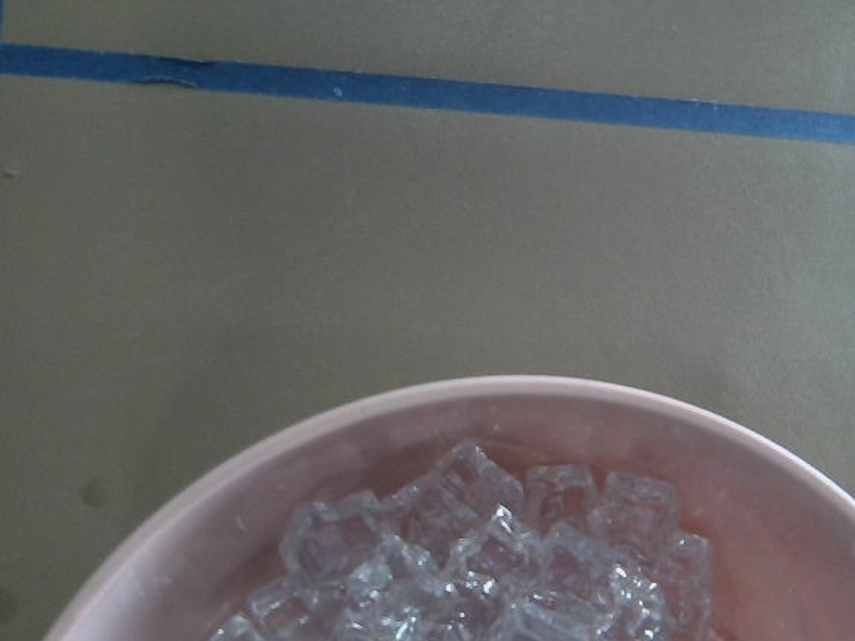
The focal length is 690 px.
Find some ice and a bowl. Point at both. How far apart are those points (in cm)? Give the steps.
Ice: at (559, 491), depth ≈ 19.0 cm
Bowl: at (830, 606), depth ≈ 16.3 cm
Offset in the image plane ≈ 6.5 cm
Depth offset = 19.0 - 16.3 = 2.7 cm
Distance = √(offset in the image plane² + depth offset²) = √(6.5² + 2.7²) = 7.0 cm
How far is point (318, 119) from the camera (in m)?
0.228
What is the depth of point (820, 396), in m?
0.238
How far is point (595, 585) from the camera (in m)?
0.185
